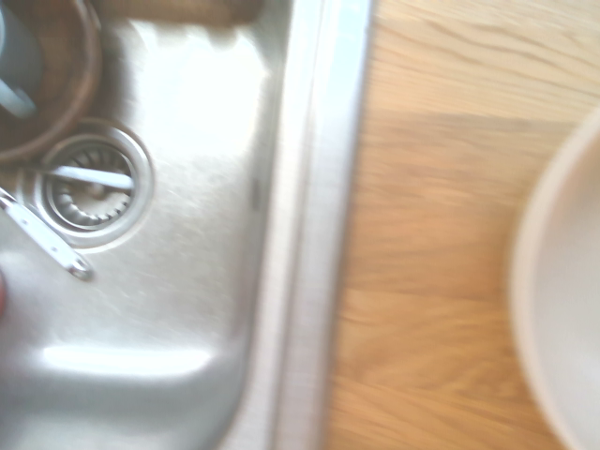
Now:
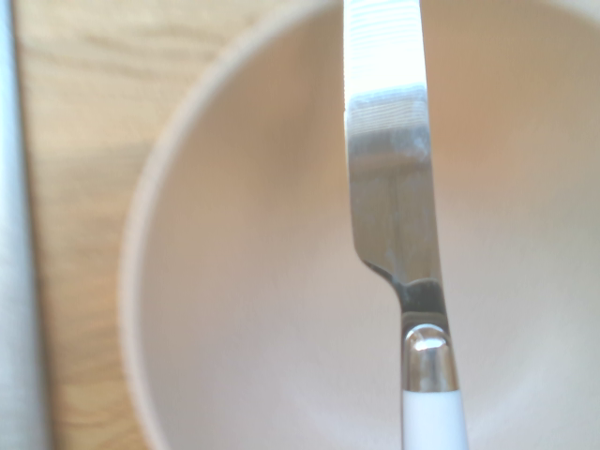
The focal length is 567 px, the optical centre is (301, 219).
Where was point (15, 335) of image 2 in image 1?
[329, 259]
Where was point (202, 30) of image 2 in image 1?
[524, 38]
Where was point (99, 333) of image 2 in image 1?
[393, 270]
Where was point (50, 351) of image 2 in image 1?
[352, 276]
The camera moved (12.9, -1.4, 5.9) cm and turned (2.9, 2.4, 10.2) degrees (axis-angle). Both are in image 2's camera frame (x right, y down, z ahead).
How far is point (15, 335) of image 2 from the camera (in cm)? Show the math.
In image 1: (329, 259)
Lens distortion: small
Corrected for the turn = (329, 259) rotated by (-2.9, -2.4, -10.2) degrees = (315, 284)
Disparity in x = 315 - 15 = 300 px
Pixels from centre = 315 - 301 = 14 px
Depth = (focal length * move right - pixels from centre * move ahead) / disparity = (567 * 12.9 - 14 * 5.9) / 300 = (7314.3 - 82.6) / 300 = 7231.7 / 300 = 24.1 cm
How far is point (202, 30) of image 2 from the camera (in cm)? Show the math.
In image 1: (524, 38)
Lens distortion: small
Corrected for the turn = (524, 38) rotated by (-2.9, -2.4, -10.2) degrees = (462, 38)
Disparity in x = 462 - 202 = 260 px
Pixels from centre = 462 - 301 = 161 px
Depth = (focal length * move right - pixels from centre * move ahead) / disparity = (567 * 12.9 - 161 * 5.9) / 260 = (7314.3 - 949.9) / 260 = 6364.4 / 260 = 24.5 cm
